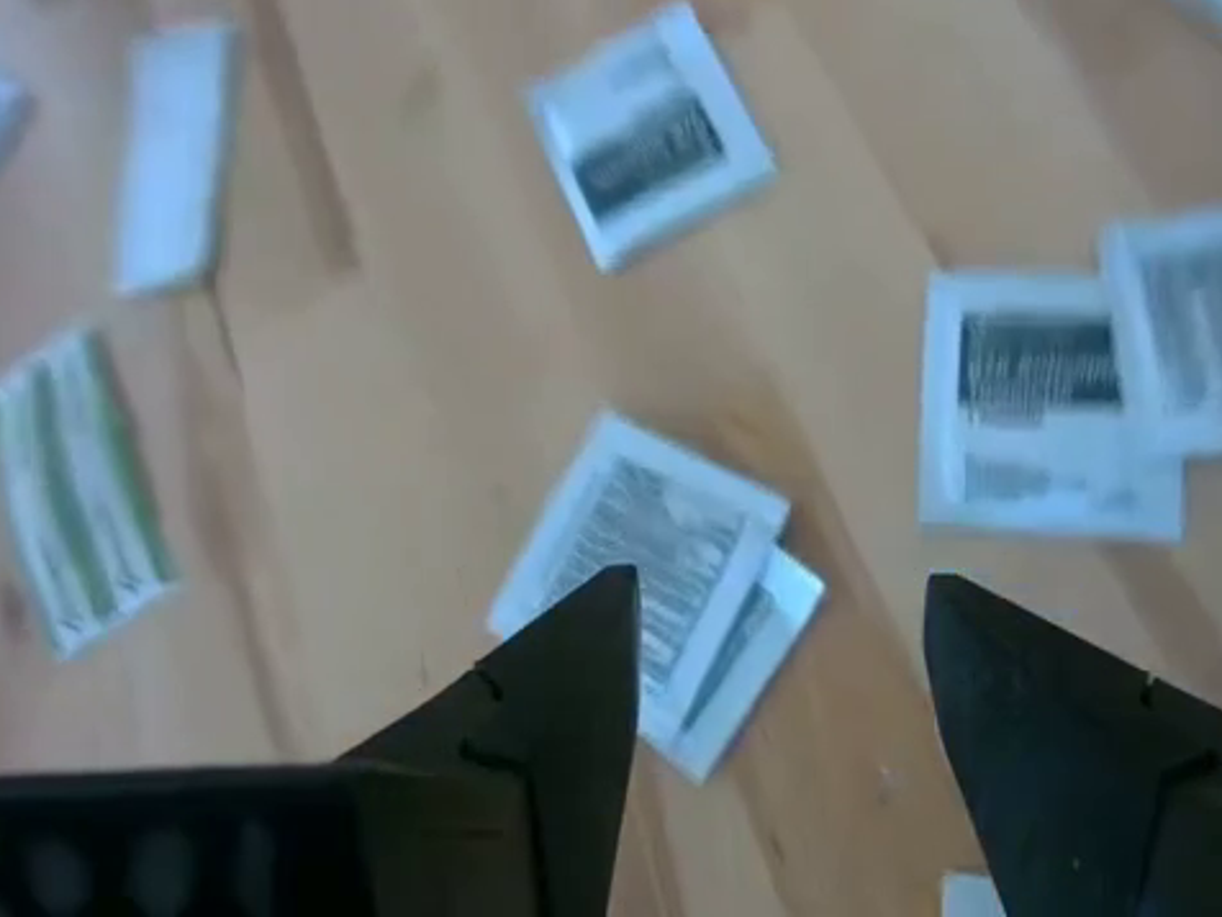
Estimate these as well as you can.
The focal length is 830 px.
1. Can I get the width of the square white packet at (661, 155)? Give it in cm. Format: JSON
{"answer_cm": 5.0}
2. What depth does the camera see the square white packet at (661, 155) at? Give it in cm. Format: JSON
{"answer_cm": 20.7}
